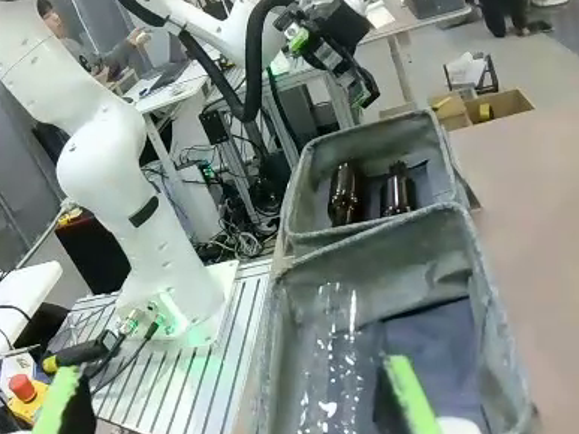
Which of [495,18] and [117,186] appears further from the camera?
[495,18]

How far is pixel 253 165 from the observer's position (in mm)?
2668

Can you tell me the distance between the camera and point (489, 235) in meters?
0.656

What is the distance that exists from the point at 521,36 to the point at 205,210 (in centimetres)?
334.2

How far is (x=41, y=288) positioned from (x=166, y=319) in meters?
0.349

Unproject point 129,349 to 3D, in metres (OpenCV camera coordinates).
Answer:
(-0.282, 0.238, 0.911)

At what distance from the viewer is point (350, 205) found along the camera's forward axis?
0.798 meters

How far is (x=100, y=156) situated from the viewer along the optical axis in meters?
0.734

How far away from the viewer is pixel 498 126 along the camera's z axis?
894 mm

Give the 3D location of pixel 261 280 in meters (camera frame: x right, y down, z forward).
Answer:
(-0.053, 0.121, 1.021)

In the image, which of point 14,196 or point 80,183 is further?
point 14,196

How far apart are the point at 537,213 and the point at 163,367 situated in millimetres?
628

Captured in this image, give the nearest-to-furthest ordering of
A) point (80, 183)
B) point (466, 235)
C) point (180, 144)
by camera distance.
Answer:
point (466, 235) < point (80, 183) < point (180, 144)

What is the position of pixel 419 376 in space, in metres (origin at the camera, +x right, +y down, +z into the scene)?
(0.129, 0.154, 0.500)

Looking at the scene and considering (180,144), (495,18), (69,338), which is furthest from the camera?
(495,18)

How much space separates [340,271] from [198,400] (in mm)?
345

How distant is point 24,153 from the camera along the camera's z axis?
3.620 m

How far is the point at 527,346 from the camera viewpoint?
0.489 m

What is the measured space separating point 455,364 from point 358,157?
0.471 metres

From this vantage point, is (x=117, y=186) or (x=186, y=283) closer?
(x=117, y=186)

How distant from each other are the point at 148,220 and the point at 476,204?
503 mm

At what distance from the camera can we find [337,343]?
57.9cm

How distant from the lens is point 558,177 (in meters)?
0.701
